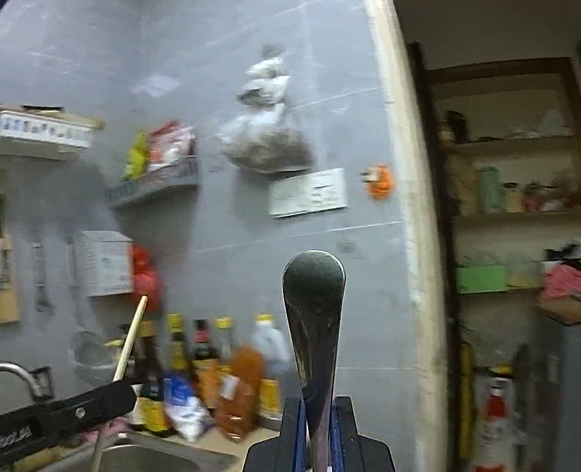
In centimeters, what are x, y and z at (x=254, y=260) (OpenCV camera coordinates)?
(-8.3, 5.6, 90.2)

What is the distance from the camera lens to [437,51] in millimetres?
1799

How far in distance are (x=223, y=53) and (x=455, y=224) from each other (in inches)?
58.51

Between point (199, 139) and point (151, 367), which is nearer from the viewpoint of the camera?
point (151, 367)

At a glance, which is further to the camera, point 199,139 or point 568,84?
point 568,84

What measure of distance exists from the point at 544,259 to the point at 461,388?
79.9 cm

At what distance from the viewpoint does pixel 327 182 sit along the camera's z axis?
816 millimetres

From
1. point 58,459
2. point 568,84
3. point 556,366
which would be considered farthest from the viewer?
point 568,84

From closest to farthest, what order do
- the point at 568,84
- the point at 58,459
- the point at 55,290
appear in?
the point at 58,459, the point at 55,290, the point at 568,84

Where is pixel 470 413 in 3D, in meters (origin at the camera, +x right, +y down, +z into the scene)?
(0.860, 0.815, 1.550)

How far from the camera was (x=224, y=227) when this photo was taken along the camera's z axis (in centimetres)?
94.5

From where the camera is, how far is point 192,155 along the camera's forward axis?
0.973 meters

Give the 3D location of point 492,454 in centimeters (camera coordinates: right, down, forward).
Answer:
(91.3, 94.7, 135.3)

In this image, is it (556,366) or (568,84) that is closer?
(556,366)

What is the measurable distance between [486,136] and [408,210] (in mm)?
1446

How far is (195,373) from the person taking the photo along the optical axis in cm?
90.1

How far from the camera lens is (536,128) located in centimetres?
170.0

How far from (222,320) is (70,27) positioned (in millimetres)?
979

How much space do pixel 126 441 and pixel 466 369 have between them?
142.3 centimetres

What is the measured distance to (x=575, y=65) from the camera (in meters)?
1.470

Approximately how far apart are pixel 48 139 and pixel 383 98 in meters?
0.730

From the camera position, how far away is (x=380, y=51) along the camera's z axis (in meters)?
0.782

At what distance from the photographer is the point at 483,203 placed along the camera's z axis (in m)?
1.821
